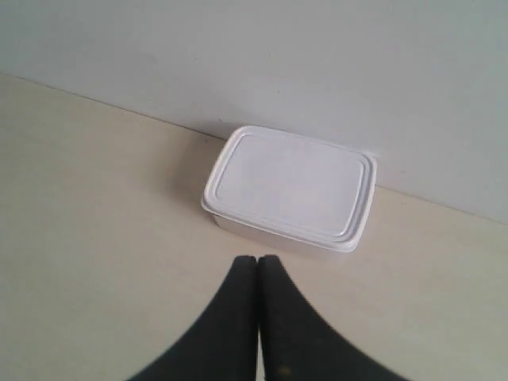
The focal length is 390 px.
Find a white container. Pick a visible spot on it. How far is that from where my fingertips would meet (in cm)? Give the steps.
Where the fingertips would meet: at (258, 285), depth: about 12.0 cm
White container: at (291, 192), depth: about 45.0 cm
Ahead = object depth - fingertip depth = 45.0 - 12.0 = 33.0 cm
Right of the fingertips: about 4.3 cm
Down from the fingertips: about -1.5 cm
Distance = sqrt(ahead^2 + right^2 + down^2) = sqrt(33.0^2 + 4.3^2 + (-1.5)^2) = 33.3 cm
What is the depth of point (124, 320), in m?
0.461
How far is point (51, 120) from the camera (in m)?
0.645
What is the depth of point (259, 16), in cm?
35.3
